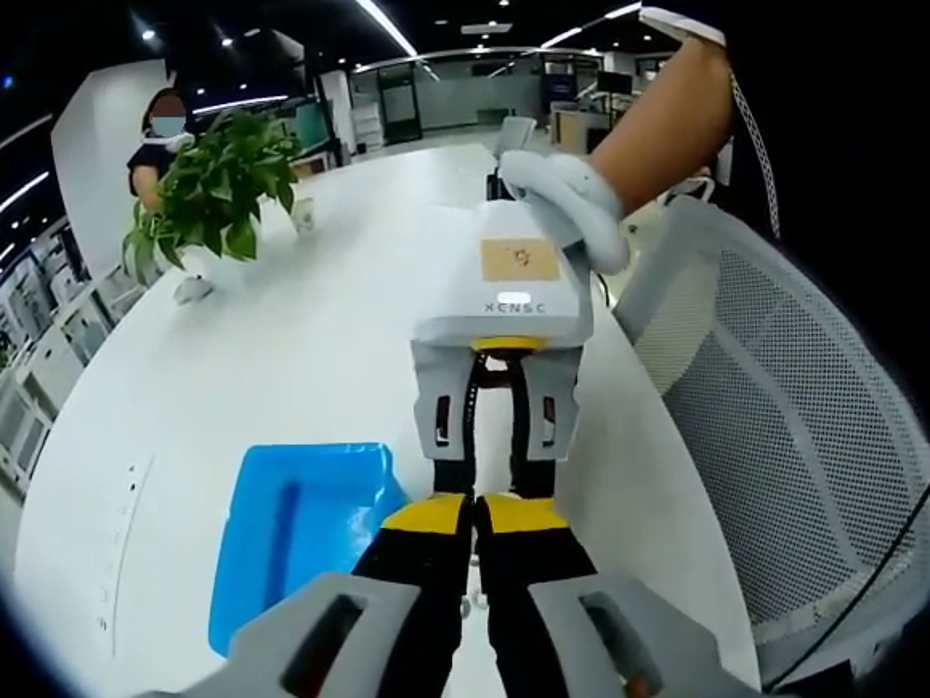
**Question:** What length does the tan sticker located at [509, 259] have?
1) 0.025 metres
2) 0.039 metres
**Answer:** 1

